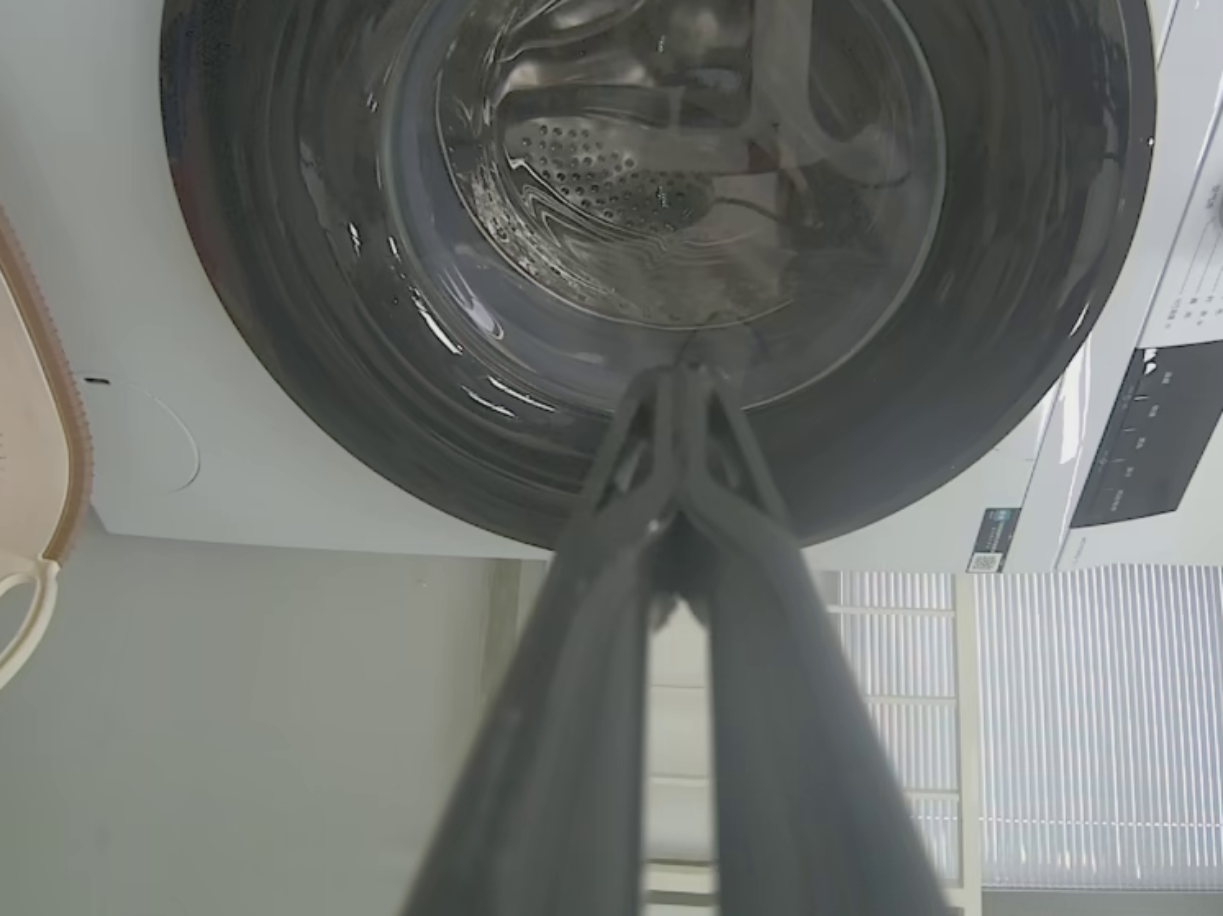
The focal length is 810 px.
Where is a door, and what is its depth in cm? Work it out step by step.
Location: (300, 269)
Edge pixels: (171, 162), (1148, 162)
Apparent span = 1148 − 171 = 977 px
Real span ≈ 49.1 cm
Depth = focal length × real span / apparent span = 810 × 49.1 / 977 = 40.7 cm
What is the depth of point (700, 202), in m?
0.497
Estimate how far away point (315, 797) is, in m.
1.031
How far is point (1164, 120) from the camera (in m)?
0.414
